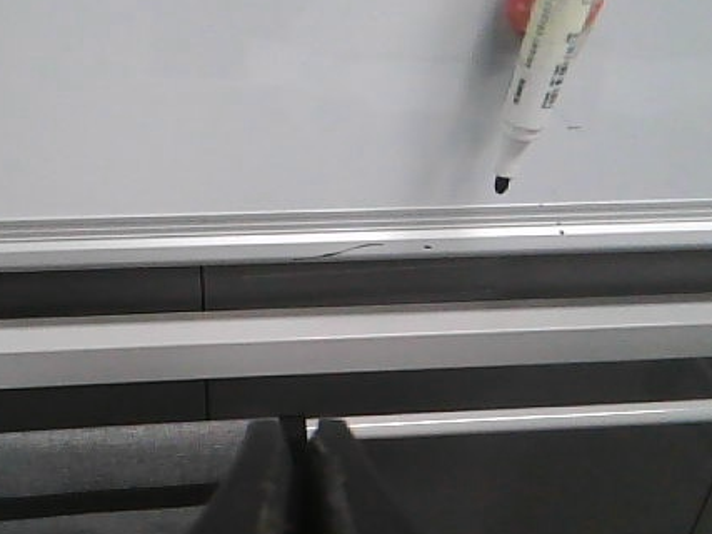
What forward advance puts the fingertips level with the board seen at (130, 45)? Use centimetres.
I'd say 15.7 centimetres.
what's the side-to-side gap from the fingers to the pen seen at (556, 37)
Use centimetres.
7.6 centimetres to the right, more or less.
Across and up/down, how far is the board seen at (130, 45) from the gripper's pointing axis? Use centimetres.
The sideways and vertical offset from the gripper's axis to the board seen at (130, 45) is 4.8 centimetres to the left and 4.1 centimetres up.
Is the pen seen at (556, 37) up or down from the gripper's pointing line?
In the tool frame, pointing straight at the pen seen at (556, 37) requires the gripper to move up.
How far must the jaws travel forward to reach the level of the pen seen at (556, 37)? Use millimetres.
About 141 millimetres along the axis.
